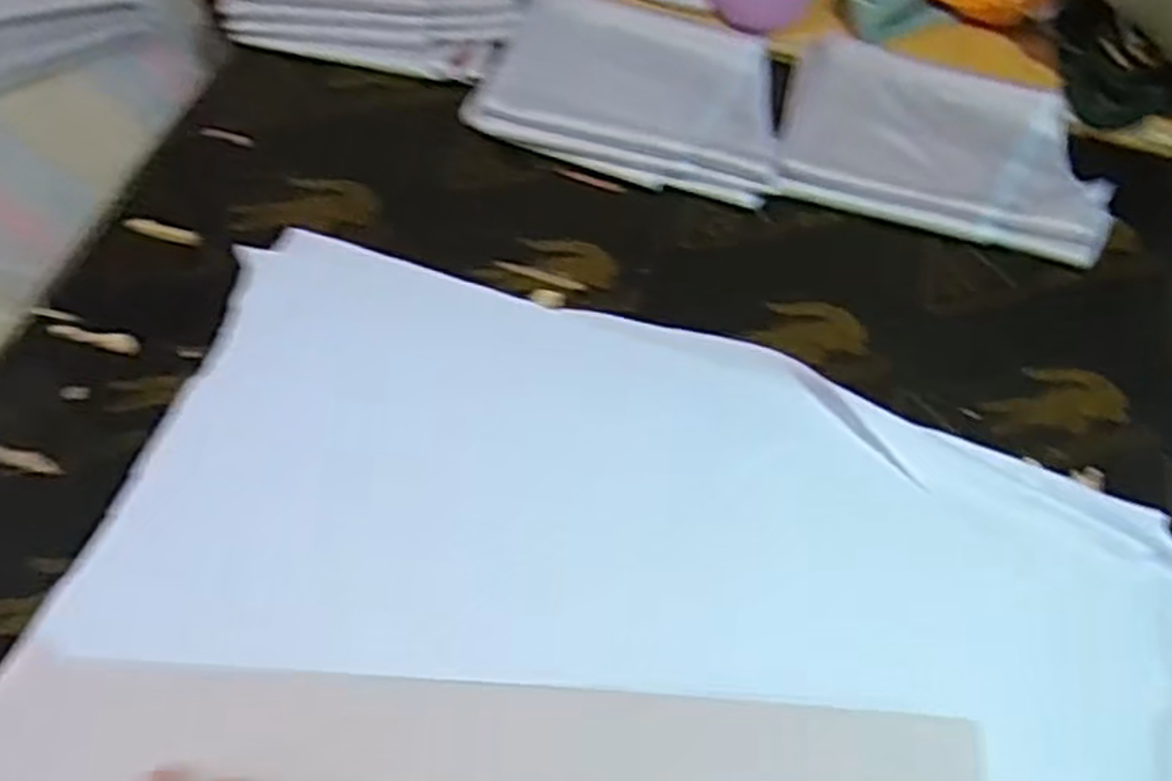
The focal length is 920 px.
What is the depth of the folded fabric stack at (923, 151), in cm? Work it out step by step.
Edges: (783, 110), (1113, 191)
Real span ≈ 28.4 cm
Span in pixels = √((1113 − 783)² + (191 − 110)²) = 340 px
Depth = focal length × real span / span in pixels = 920 × 28.4 / 340 = 76.8 cm
